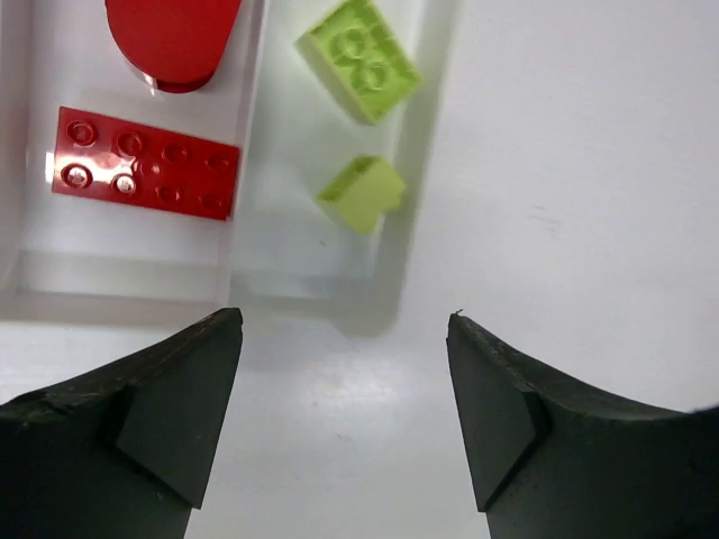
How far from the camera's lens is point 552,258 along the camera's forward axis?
29.6 cm

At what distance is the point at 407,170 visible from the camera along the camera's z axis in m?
0.241

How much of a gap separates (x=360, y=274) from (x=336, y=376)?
6.1 cm

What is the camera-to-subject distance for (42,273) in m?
0.185

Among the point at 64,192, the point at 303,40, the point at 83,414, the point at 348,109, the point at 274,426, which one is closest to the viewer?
the point at 83,414

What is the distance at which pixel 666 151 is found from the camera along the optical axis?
314 millimetres

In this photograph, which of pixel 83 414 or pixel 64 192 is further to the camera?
pixel 64 192

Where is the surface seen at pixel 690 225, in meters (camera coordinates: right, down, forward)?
(0.259, -0.038, 0.342)

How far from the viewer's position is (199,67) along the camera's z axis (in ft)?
0.534

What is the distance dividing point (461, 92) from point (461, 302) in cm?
12.3

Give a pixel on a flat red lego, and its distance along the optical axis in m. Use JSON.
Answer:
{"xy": [147, 163], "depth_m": 0.173}

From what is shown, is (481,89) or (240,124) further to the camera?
(481,89)

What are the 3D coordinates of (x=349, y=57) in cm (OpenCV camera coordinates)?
(-0.4, -9.5, 19.4)

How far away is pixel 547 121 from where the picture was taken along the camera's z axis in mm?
269

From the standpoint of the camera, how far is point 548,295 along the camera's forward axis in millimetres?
302

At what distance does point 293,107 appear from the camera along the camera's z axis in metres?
0.210

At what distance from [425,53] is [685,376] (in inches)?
14.24

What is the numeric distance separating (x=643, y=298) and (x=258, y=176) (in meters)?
0.305
